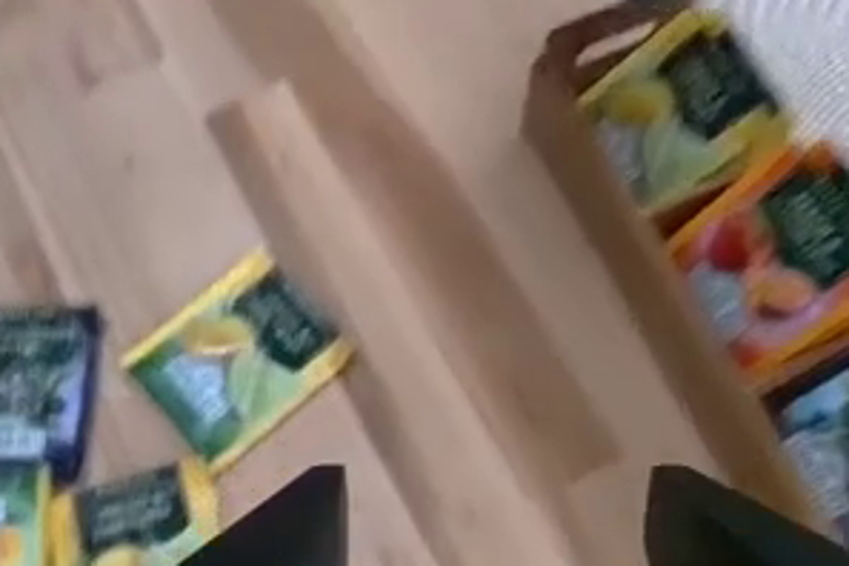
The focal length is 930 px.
**What's the grasp width for the tea packet at [247, 353]?**
0.074 m

**What's the distance to the tea packet at [247, 353] from the camera position?**
0.385 m

